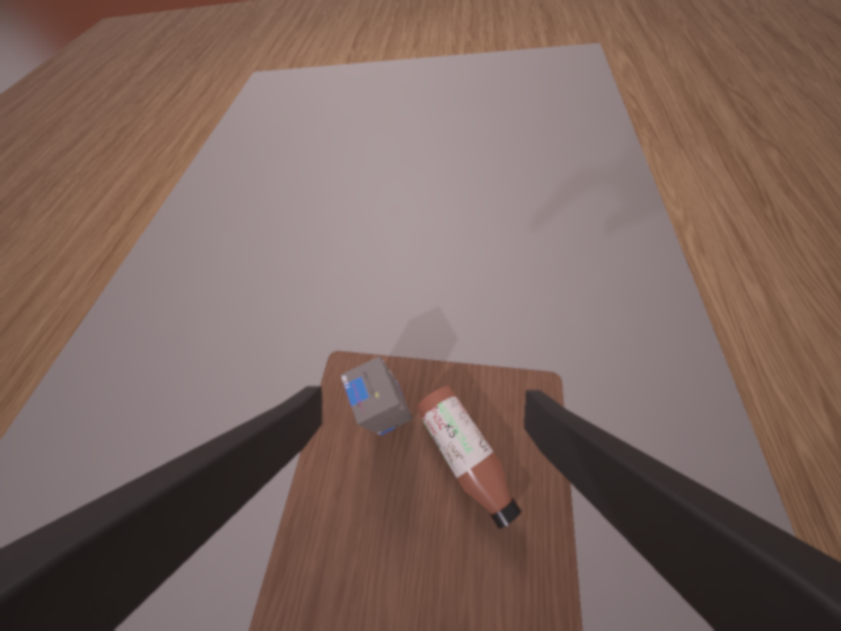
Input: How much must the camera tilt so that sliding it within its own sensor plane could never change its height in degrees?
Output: ~28 deg
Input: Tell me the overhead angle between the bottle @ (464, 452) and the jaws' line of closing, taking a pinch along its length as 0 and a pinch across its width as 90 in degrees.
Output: ~57 deg
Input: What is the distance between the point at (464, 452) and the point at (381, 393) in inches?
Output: ~4.3 in
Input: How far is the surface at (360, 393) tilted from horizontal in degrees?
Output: ~0 deg
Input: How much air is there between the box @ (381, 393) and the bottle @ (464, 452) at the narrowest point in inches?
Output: ~0.4 in
